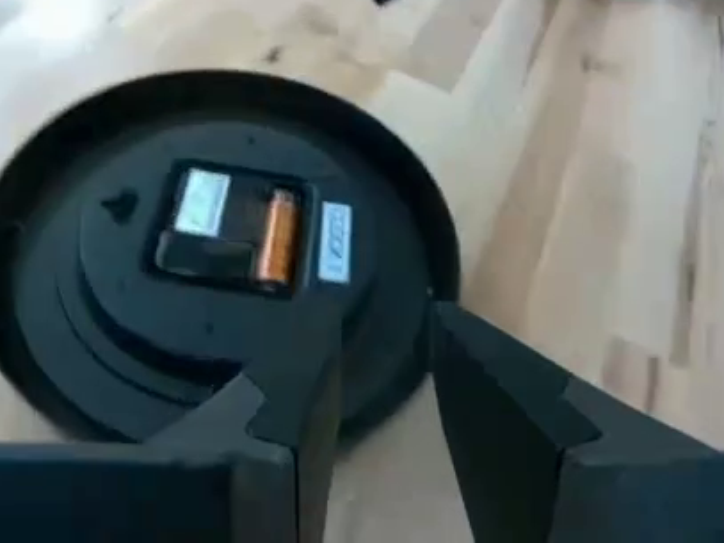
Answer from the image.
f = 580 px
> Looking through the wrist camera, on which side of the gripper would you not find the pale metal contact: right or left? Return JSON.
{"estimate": "right"}
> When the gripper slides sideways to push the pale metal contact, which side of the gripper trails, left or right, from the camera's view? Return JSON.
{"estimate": "right"}
